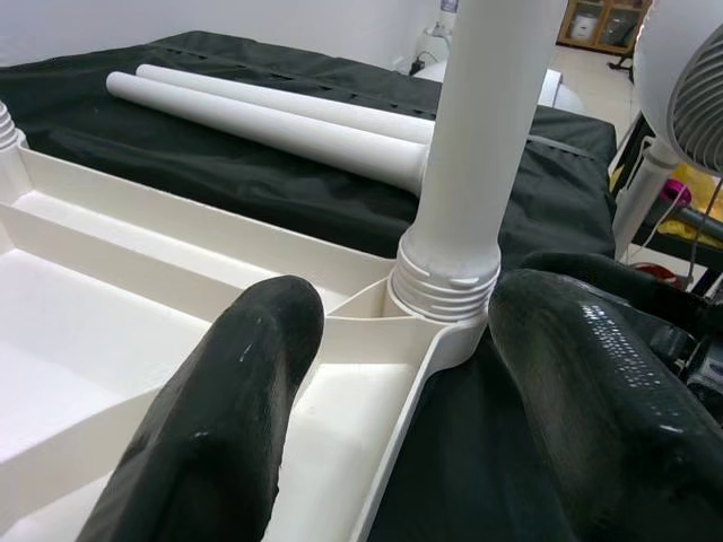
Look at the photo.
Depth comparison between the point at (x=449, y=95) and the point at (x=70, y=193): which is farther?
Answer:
The point at (x=70, y=193).
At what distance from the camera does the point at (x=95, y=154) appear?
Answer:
33.8 cm.
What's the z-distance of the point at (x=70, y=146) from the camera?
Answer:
34.8 cm.
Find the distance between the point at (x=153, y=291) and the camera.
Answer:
24.1 cm.
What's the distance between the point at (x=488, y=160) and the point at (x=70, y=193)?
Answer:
27.7 cm.
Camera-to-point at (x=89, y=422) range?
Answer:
16.0 cm.
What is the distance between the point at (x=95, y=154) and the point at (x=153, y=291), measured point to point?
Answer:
16.4 cm.
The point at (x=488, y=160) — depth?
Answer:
17.3 cm.
